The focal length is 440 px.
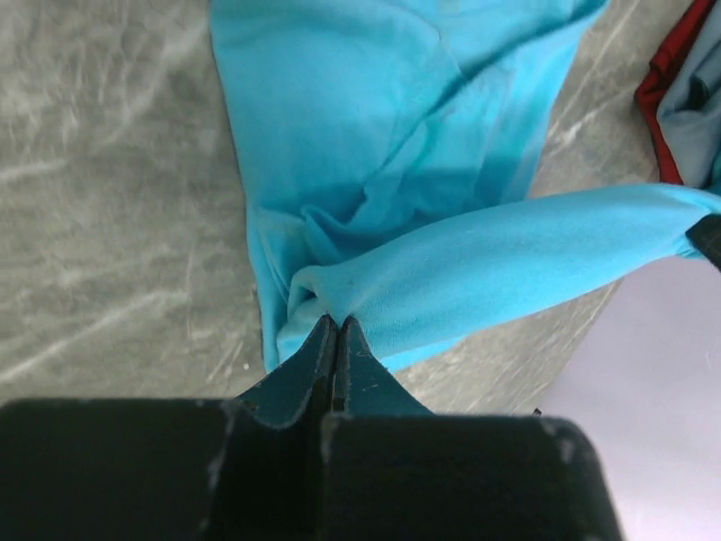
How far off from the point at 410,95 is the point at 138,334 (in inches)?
6.60

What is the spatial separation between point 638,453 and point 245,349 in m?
0.676

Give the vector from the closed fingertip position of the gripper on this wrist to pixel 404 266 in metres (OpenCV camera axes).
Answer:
(0.022, -0.020, 0.010)

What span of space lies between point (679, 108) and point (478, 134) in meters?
0.213

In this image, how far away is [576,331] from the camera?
0.635m

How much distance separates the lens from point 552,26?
0.757 feet

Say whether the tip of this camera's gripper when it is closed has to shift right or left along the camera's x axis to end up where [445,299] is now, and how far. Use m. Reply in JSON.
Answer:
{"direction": "right", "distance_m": 0.038}

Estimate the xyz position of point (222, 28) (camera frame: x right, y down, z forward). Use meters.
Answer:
(-0.047, -0.084, 0.150)

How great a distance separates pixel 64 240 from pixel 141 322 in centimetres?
5.2

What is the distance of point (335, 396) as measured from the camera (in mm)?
85

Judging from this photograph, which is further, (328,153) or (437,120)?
(437,120)

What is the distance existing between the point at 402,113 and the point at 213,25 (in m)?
0.094

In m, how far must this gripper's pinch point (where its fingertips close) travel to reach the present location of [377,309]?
0.014

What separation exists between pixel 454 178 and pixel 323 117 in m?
0.088

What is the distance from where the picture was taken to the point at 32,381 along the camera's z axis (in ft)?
0.597

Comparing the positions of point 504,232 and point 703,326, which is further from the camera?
point 703,326

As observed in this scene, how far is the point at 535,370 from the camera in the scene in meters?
0.614

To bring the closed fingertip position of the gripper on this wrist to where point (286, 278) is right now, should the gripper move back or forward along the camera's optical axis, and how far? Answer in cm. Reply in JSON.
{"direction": "forward", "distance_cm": 6.4}

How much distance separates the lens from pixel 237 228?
7.90 inches

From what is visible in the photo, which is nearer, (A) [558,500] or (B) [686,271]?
(A) [558,500]

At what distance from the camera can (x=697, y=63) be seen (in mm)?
322

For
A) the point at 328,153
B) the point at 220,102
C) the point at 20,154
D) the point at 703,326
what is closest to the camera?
the point at 20,154

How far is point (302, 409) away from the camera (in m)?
0.073

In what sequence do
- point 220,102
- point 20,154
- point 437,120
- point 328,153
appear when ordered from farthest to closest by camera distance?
point 437,120
point 328,153
point 220,102
point 20,154

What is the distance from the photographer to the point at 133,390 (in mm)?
217

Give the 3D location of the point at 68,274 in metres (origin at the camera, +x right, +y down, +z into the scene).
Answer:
(-0.111, 0.000, 0.167)

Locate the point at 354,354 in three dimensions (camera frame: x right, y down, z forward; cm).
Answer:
(-0.1, 2.0, 10.7)
